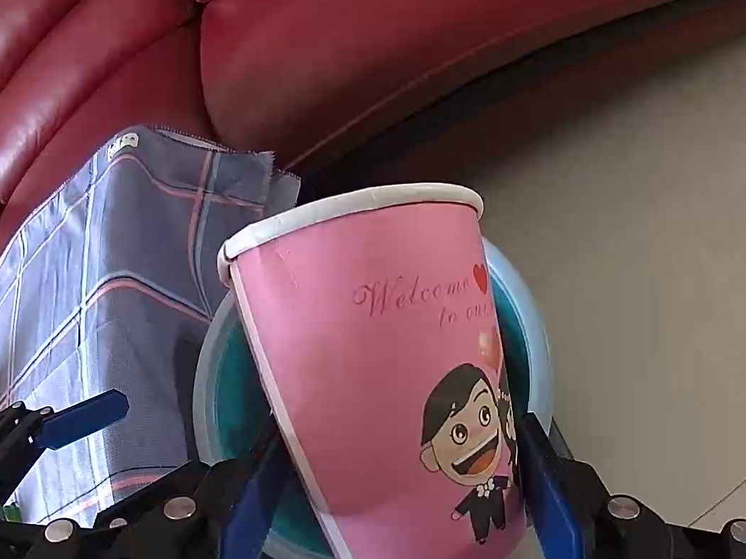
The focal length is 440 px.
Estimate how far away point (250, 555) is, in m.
0.08
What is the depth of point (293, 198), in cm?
46.0
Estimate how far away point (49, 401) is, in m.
0.27
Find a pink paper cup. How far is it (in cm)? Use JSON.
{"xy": [364, 296], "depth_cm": 7.9}
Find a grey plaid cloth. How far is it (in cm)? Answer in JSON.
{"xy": [106, 289], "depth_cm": 27.5}
